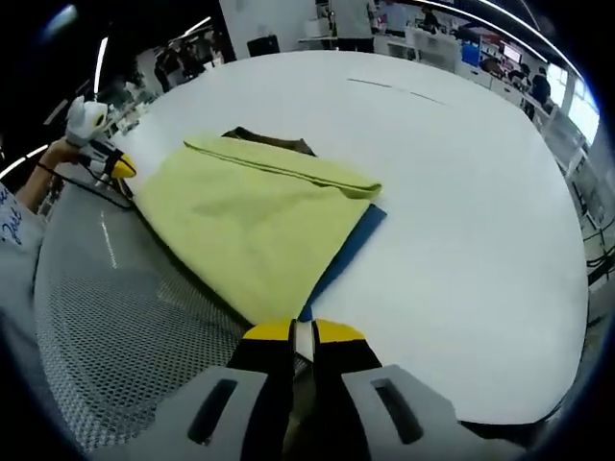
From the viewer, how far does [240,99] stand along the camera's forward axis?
0.46 m

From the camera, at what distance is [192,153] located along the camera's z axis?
0.31 metres

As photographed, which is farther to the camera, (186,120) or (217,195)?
(186,120)

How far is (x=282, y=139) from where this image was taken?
0.27 metres

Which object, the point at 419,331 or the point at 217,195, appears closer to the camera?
the point at 419,331

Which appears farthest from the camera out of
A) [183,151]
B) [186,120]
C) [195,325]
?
[186,120]

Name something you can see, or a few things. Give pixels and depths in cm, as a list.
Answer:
- large white desk (461, 192): 19.6 cm

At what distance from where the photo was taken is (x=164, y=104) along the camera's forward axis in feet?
2.56

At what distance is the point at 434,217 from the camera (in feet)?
0.61

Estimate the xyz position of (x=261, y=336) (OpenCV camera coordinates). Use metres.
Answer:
(-0.021, 0.051, 0.087)

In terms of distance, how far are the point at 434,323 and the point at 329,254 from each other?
111 millimetres

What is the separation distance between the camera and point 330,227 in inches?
7.14

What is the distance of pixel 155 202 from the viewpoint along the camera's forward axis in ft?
0.82

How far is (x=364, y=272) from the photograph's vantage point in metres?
0.17

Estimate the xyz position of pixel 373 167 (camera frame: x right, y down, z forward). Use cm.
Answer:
(8.6, -7.9, 23.6)

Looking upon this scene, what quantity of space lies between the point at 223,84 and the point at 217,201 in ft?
2.50

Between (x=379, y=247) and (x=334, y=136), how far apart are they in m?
0.19

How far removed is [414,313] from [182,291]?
226mm
